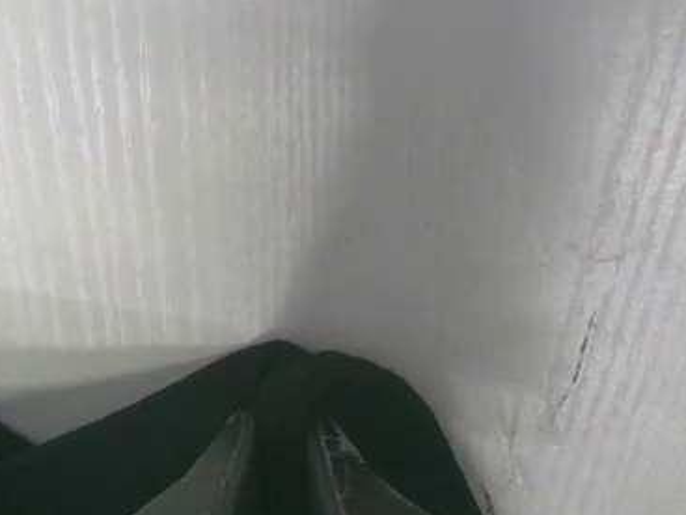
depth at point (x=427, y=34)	4.7 in.
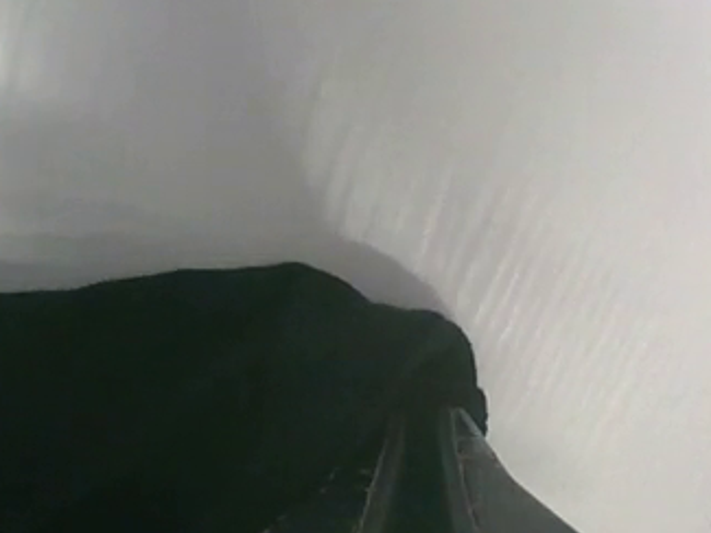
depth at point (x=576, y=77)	5.5 in.
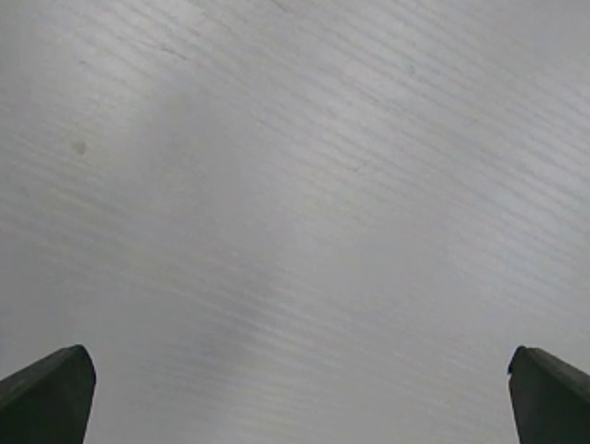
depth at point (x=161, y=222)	9.6 in.
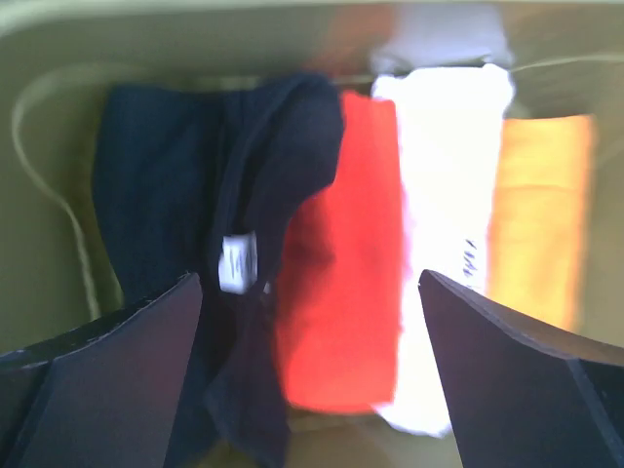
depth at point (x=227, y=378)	8.7 in.
